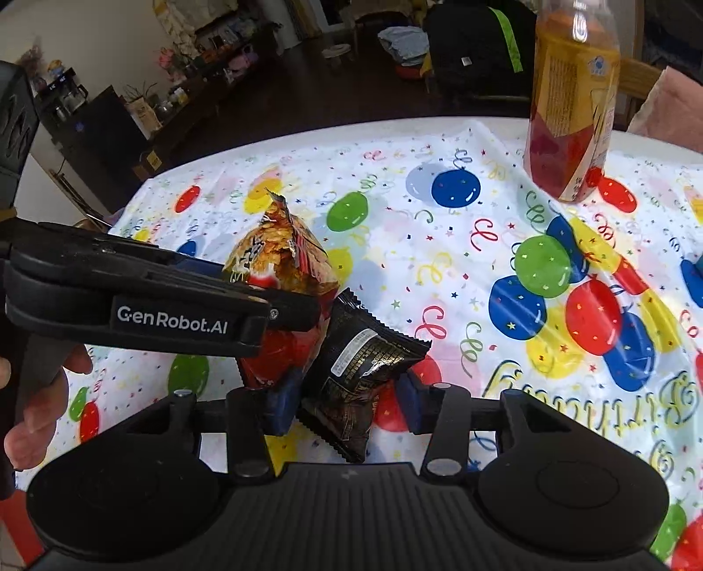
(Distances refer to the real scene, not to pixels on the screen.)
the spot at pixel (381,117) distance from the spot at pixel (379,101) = 9.1 inches
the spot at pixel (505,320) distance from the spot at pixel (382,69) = 103.0 inches
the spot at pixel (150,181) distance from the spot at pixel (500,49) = 60.0 inches
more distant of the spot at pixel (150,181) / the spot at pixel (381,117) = the spot at pixel (381,117)
